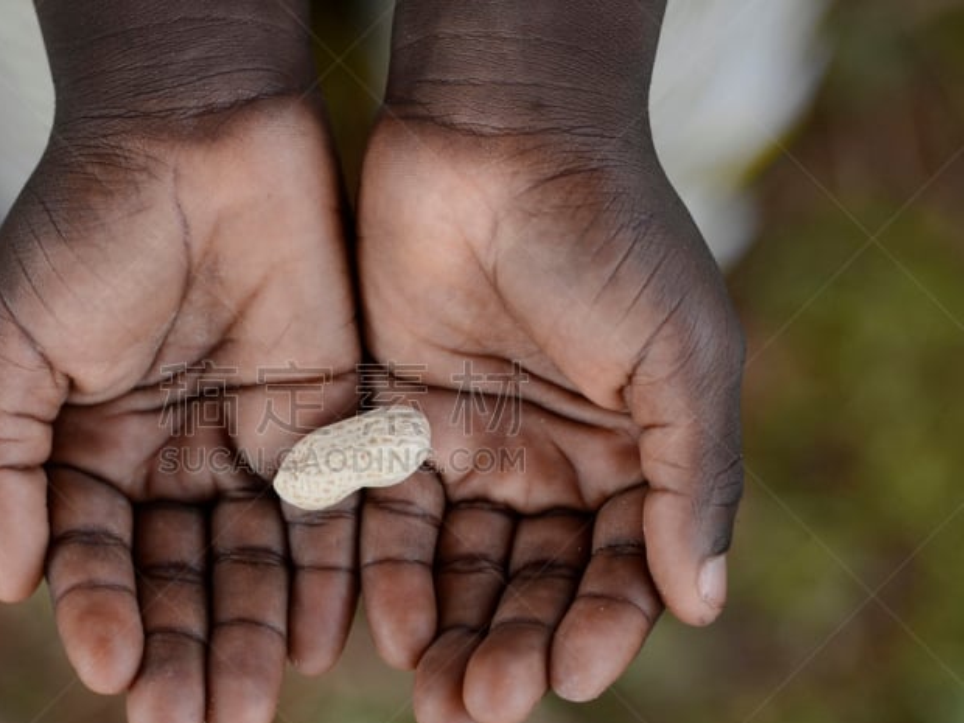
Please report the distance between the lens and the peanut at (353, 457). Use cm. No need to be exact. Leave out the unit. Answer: 36
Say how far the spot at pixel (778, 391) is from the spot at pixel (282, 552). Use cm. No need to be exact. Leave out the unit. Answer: 18
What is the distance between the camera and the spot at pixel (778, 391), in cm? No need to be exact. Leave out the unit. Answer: 47
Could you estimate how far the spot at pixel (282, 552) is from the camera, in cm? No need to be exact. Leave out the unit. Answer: 37
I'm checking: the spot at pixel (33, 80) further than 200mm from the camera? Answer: yes
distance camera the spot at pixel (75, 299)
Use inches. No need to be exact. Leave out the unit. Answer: 14
